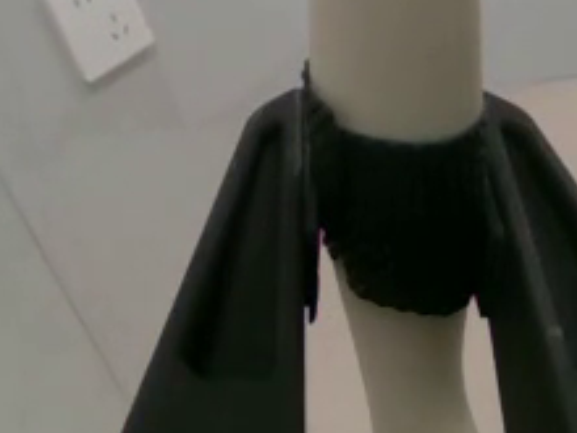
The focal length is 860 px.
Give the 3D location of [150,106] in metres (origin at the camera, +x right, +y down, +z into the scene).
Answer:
(-0.127, -0.103, 0.793)

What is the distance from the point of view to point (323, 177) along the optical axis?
9.8cm

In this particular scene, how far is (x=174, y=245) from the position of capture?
0.802 metres

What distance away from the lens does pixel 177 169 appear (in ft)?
2.670

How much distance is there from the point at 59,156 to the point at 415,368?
631mm

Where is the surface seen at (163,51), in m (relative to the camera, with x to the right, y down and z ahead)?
(-0.118, -0.157, 0.810)

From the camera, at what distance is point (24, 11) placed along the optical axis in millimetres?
692

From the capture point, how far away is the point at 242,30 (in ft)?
2.951

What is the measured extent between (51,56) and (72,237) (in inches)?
5.94

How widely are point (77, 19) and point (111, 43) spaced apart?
1.58 inches

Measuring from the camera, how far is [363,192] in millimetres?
96

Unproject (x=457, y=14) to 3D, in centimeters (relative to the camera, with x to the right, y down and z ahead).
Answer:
(1.8, -2.1, 8.9)

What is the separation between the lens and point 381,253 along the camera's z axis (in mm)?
100

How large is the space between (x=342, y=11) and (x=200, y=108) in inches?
30.06

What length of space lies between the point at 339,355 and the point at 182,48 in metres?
0.332

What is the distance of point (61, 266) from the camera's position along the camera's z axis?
70.1 cm

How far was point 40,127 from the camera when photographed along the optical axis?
2.284ft
